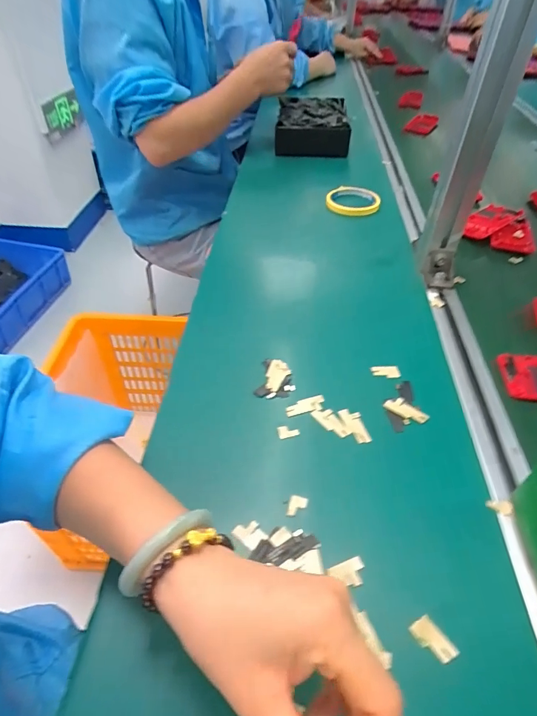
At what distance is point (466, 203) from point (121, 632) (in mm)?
565

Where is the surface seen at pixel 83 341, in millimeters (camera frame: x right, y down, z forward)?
(-467, -42, 1052)

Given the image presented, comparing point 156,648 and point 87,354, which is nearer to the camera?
point 156,648

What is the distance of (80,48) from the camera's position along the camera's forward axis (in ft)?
2.469

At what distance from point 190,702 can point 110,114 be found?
905 mm

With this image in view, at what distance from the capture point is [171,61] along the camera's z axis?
2.657ft

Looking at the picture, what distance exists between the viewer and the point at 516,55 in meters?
0.399

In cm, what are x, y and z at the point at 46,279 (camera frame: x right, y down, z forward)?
(-87.3, -30.9, 163.3)

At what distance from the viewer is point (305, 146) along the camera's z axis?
0.900 m

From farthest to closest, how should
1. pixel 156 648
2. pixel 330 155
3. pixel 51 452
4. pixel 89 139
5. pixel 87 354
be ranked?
pixel 89 139
pixel 87 354
pixel 330 155
pixel 156 648
pixel 51 452

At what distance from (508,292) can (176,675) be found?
63.5 centimetres

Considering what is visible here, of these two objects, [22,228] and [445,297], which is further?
[22,228]

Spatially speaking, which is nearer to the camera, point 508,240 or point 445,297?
point 445,297

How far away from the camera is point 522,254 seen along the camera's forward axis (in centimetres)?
61.6

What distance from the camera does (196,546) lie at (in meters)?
0.223

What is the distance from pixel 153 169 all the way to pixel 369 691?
0.957 m

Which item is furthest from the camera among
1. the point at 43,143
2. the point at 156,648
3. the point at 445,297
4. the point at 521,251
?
the point at 43,143

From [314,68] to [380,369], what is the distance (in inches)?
50.72

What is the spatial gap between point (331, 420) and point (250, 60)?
72.9cm

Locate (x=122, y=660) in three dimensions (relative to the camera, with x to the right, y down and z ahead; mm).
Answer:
(-109, 225, 308)

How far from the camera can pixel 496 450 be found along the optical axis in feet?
1.249

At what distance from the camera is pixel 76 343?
3.461 feet

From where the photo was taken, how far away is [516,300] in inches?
25.14
